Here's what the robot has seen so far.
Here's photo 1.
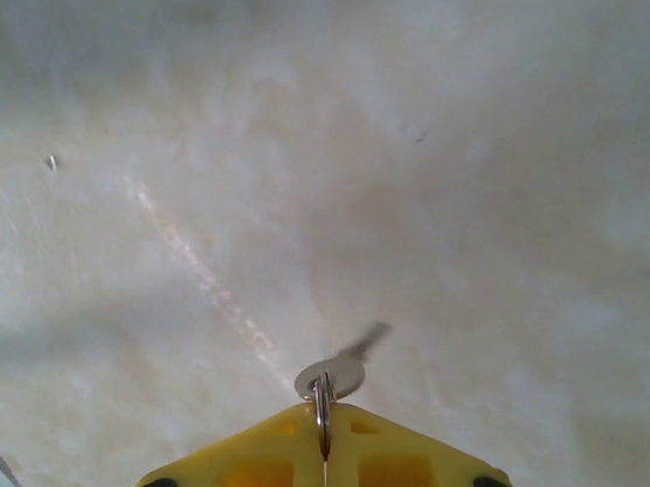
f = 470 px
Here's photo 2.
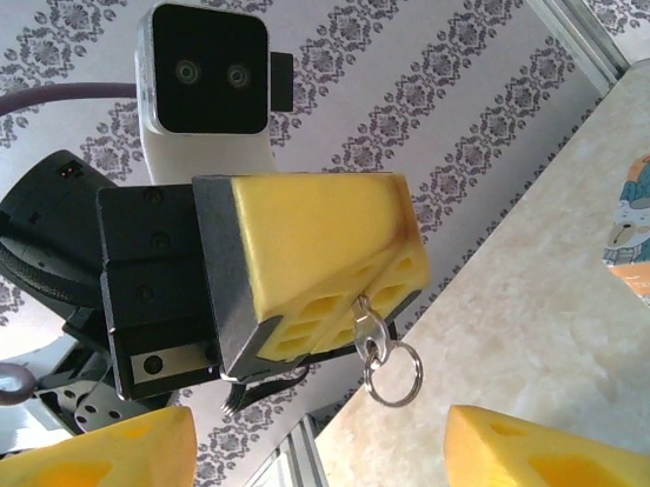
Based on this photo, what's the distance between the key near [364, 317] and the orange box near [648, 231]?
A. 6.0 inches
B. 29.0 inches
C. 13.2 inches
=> C. 13.2 inches
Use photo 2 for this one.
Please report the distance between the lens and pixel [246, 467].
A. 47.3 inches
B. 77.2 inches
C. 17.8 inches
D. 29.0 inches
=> D. 29.0 inches
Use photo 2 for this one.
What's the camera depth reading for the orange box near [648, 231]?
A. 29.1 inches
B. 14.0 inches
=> B. 14.0 inches
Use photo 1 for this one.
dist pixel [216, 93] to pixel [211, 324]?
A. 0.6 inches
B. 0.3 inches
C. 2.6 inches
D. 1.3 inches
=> C. 2.6 inches
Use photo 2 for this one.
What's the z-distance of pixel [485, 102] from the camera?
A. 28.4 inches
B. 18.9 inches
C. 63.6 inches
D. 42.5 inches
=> A. 28.4 inches
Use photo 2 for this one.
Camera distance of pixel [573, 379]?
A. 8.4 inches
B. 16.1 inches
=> B. 16.1 inches
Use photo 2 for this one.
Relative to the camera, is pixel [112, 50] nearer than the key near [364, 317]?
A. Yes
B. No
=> B. No
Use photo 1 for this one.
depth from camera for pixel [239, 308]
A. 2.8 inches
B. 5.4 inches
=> B. 5.4 inches
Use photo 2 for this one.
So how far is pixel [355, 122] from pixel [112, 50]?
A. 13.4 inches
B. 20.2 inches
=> A. 13.4 inches
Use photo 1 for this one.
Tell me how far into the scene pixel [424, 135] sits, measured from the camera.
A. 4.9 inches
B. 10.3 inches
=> A. 4.9 inches
